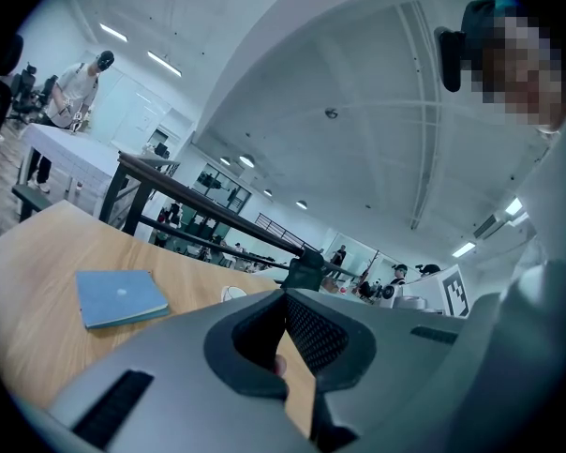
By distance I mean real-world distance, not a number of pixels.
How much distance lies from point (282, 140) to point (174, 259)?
13.837ft

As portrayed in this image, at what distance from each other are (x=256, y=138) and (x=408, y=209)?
536.0 centimetres

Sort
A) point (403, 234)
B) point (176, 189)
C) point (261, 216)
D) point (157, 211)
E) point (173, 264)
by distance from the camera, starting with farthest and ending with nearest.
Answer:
1. point (261, 216)
2. point (403, 234)
3. point (157, 211)
4. point (176, 189)
5. point (173, 264)

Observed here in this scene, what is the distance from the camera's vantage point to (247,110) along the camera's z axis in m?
3.022

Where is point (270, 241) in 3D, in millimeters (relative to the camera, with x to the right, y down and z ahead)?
(-94, 113, 1055)

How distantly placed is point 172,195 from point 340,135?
3324 mm

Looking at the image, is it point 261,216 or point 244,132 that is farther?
point 261,216

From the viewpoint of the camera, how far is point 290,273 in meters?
1.180

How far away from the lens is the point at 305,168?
4.599m

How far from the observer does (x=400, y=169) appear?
2.544m

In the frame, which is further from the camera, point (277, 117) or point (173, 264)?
point (277, 117)

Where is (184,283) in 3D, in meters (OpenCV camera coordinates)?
(-0.346, 0.203, 0.421)

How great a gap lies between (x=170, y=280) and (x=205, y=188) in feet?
20.816

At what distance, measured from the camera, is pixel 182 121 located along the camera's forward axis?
10.317 feet

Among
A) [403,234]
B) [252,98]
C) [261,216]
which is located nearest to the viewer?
[252,98]

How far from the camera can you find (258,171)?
20.538 feet

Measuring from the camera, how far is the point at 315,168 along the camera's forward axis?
4.343 meters

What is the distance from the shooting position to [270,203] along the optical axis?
6551 millimetres

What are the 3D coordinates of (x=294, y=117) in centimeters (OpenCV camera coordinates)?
(27.7, -250.2, 277.2)

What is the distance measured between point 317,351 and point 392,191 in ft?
15.122

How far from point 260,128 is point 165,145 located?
3.148 m

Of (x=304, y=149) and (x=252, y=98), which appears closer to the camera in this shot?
(x=252, y=98)

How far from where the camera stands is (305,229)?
20.377 feet
